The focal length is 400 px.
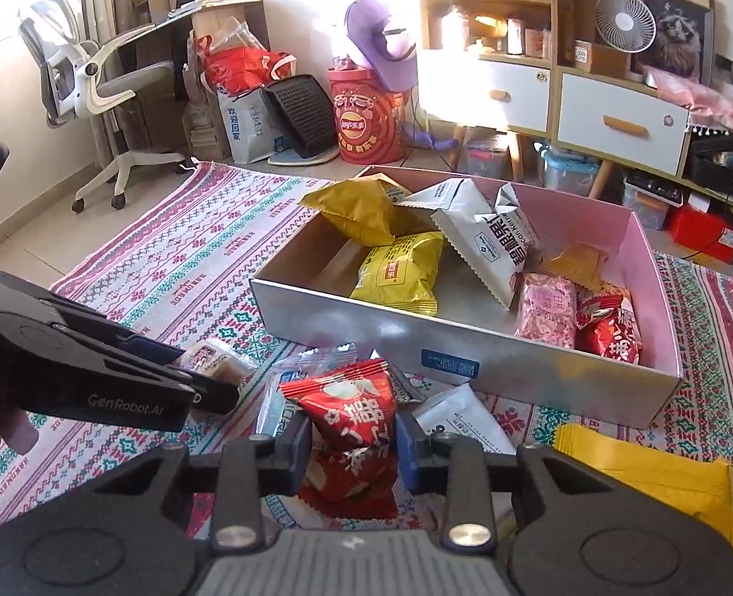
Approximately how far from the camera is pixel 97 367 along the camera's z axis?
4.19 inches

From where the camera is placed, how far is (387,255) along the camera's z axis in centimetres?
26.3

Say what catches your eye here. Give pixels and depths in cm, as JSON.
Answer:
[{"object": "yellow packet", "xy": [643, 472], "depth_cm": 12.0}, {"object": "office chair", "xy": [99, 99], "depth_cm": 107.6}, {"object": "red snack packet", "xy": [349, 420], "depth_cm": 13.0}]

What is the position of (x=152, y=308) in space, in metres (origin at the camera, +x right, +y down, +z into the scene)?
(-0.173, 0.006, 0.290)

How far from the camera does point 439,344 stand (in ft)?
0.657

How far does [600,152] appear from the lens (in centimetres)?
89.7

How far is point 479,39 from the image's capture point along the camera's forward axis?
94.5 centimetres

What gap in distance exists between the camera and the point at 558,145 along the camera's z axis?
0.956 m

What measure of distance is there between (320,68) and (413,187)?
1364 millimetres

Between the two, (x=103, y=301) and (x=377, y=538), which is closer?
(x=377, y=538)

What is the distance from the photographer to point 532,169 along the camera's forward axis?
44.82 inches

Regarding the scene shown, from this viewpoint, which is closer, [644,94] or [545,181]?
[644,94]

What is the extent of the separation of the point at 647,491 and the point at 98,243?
1475mm

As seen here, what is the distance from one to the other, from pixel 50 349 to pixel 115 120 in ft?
6.135

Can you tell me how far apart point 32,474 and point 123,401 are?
17.0 cm

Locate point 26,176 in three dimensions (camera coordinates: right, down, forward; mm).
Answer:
(-1800, -705, 1461)

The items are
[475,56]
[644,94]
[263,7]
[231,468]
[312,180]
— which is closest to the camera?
[231,468]

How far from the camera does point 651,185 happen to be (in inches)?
34.35
